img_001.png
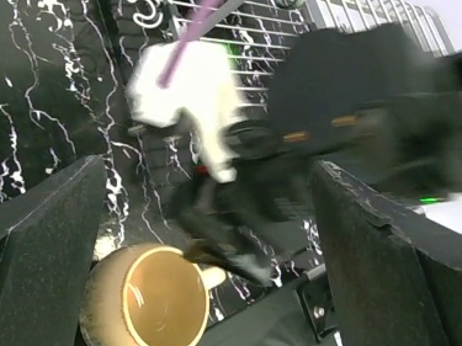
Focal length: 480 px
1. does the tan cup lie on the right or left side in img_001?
left
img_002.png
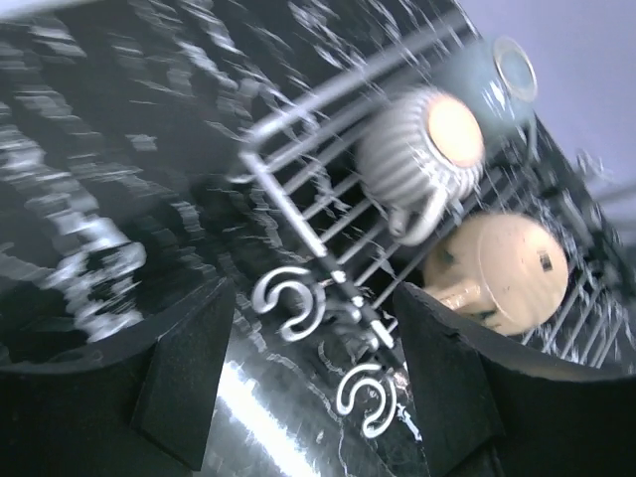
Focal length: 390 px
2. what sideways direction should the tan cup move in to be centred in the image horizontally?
left
